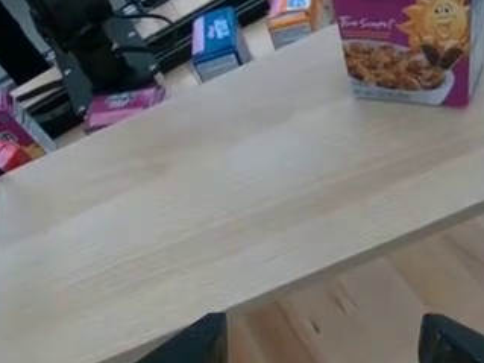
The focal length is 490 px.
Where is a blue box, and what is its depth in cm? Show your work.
Pixel: (219, 53)
Edges: (191, 52), (242, 32)
Size in the image = sqrt((242 - 191)^2 + (52 - 32)^2) = 55 px
Actual size ≈ 5.3 cm
Distance = focal length * actual size / size in the image = 490 * 5.3 / 55 = 47.2 cm
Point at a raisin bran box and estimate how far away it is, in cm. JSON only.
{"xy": [411, 18], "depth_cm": 25.6}
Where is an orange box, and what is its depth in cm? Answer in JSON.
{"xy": [296, 15], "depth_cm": 43.9}
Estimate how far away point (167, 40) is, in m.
0.689
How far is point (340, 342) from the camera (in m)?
0.393
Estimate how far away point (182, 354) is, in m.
0.082
